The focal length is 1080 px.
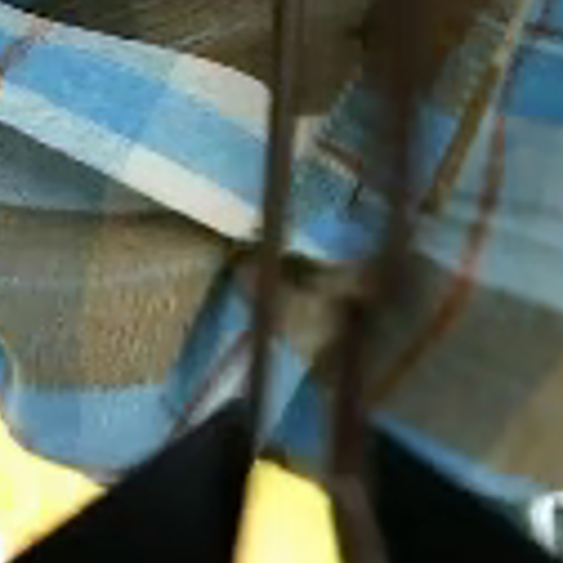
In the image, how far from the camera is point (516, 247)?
0.278 m

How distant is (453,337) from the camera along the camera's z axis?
0.279 metres

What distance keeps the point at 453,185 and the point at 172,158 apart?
0.261ft

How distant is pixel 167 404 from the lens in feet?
0.773

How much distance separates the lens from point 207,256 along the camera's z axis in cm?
22.9

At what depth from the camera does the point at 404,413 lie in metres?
0.283

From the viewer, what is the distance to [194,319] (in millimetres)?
231

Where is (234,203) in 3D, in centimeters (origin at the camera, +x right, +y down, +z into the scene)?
(-1.0, -1.7, 23.0)

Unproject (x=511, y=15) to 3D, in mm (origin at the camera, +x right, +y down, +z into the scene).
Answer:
(53, -62, 250)

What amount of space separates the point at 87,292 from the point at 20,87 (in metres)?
0.046

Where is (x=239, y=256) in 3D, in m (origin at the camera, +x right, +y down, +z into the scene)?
(-0.009, -0.005, 0.239)

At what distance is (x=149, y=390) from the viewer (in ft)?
0.765

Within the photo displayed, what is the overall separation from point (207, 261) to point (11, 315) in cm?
4.6

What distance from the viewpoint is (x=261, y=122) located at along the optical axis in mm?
238

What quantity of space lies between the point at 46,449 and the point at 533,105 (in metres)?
0.150

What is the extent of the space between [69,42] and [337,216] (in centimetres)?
7.1

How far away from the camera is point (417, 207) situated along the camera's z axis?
9.88 inches

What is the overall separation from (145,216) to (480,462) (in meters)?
0.117
